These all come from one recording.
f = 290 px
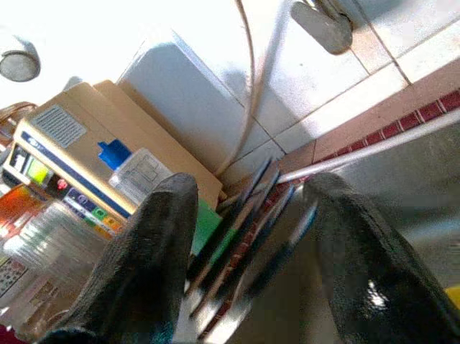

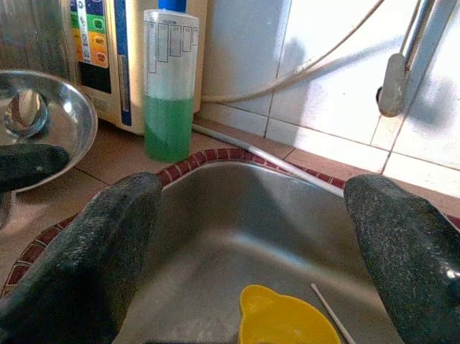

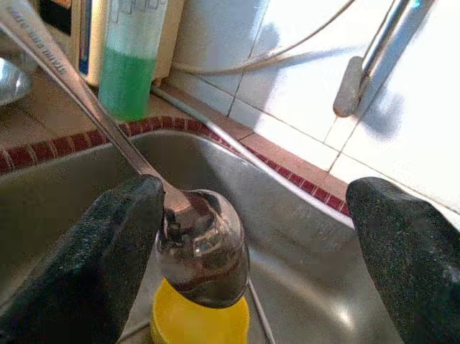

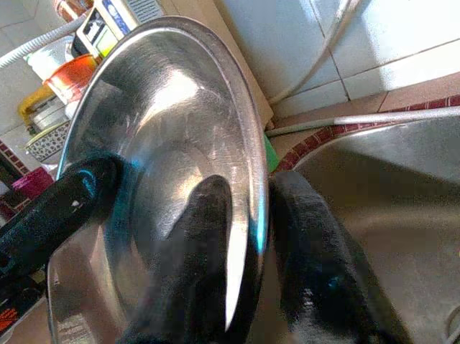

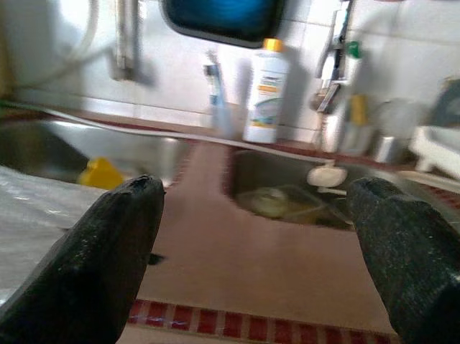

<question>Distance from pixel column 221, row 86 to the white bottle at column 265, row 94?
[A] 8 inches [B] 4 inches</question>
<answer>[B] 4 inches</answer>
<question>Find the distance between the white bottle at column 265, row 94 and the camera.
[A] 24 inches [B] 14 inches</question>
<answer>[A] 24 inches</answer>
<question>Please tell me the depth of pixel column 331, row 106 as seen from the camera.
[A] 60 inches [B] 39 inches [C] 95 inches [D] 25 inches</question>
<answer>[D] 25 inches</answer>
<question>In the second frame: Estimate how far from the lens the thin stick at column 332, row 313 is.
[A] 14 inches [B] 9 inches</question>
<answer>[A] 14 inches</answer>
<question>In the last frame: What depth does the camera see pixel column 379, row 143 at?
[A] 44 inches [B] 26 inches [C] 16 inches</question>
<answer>[B] 26 inches</answer>
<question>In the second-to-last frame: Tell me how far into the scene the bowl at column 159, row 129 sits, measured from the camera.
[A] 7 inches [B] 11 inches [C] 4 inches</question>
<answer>[A] 7 inches</answer>
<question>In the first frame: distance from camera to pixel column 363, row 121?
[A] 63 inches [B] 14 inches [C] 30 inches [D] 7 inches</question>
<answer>[B] 14 inches</answer>
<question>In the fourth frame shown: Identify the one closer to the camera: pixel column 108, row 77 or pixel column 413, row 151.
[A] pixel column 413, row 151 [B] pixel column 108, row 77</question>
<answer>[B] pixel column 108, row 77</answer>
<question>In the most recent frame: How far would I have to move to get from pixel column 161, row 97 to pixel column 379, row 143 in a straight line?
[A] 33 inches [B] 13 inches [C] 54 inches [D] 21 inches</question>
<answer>[D] 21 inches</answer>
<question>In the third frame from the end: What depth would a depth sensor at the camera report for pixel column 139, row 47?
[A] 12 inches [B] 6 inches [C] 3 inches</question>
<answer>[A] 12 inches</answer>
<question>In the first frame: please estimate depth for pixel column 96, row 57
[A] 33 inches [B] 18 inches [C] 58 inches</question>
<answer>[B] 18 inches</answer>
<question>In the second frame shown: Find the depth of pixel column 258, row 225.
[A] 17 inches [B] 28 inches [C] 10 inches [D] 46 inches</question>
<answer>[A] 17 inches</answer>
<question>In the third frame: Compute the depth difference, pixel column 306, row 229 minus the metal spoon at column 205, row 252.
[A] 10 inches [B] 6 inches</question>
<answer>[A] 10 inches</answer>
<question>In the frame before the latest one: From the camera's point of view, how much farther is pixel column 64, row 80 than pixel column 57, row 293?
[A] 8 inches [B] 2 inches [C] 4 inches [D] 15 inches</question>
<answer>[A] 8 inches</answer>
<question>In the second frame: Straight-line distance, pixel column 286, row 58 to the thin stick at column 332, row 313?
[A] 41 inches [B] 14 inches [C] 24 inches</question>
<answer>[B] 14 inches</answer>
